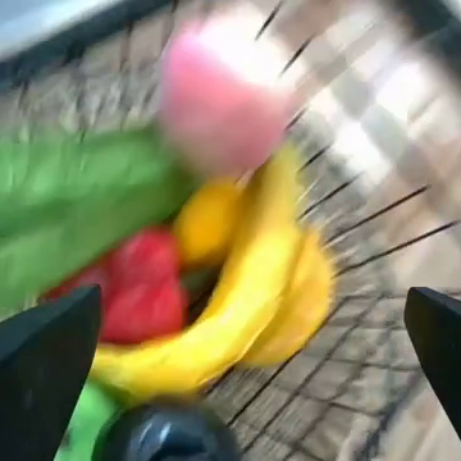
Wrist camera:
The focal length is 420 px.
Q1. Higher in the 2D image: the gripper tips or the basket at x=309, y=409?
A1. The gripper tips are higher in the 2D image.

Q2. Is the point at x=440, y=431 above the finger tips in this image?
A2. No.

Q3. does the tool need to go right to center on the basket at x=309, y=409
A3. yes

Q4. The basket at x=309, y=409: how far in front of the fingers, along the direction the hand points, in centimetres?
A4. 14.0 cm along the approach axis.

